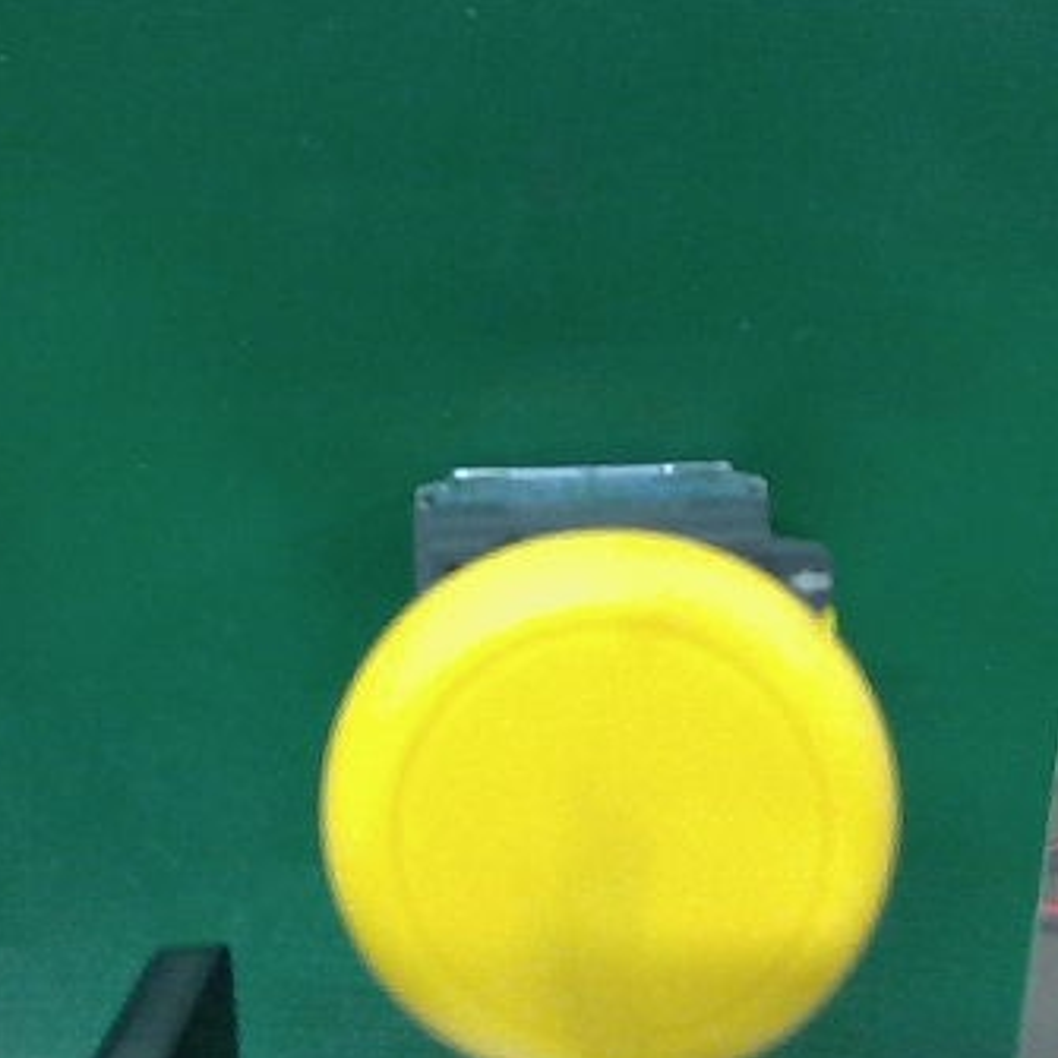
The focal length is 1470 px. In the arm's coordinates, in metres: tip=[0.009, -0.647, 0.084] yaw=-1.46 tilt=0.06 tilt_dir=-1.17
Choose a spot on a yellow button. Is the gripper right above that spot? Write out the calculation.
Yellow button: at (614, 787)
Spot straight below the gripper: (670, 970)
Offset right in the image ≈ -0.009 m
Offset up in the image ≈ 0.031 m
Image right, in the arm's axes = (cos(yaw), sin(yaw)) = (cos(-1.46), sin(-1.46)) = (0.111, -0.994)
Image up, in the arm's axes = (-sin(yaw), cos(yaw)) = (0.994, 0.111)
Move = offset right × image right + offset up × image up = -0.009 × (0.111, -0.994) + 0.031 × (0.994, 0.111) = (0.030, 0.012) m
New position = tip + move = (0.009, -0.647) + (0.030, 0.012) = (0.039, -0.635) m
Length of the move = √(0.030² + 0.012²) = 0.032 m
Lined up (within 0.02 m)? 0.032 ≥ 0.02, so no
